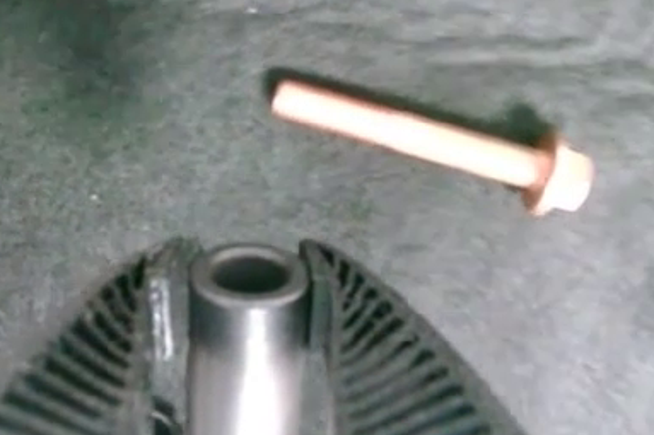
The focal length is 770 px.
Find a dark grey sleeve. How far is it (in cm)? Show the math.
Location: (243, 362)
Edge pixels: (186, 369), (302, 372)
Apparent size = sqrt((302 - 186)^2 + (372 - 369)^2) = 116 px
Actual size ≈ 1.9 cm
Depth = focal length * actual size / apparent size = 770 * 1.9 / 116 = 12.6 cm
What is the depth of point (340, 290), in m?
0.12
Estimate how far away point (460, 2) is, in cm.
19.2
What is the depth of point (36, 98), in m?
0.20
